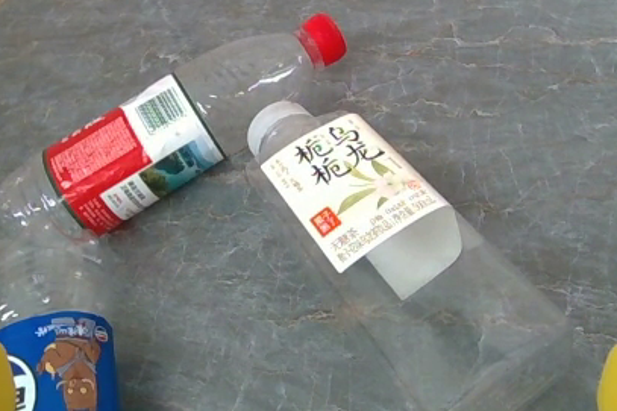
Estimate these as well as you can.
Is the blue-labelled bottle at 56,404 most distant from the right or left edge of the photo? right
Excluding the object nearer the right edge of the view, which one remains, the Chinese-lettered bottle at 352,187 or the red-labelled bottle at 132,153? the red-labelled bottle
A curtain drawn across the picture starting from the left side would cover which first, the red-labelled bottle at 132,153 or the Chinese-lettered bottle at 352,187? the red-labelled bottle
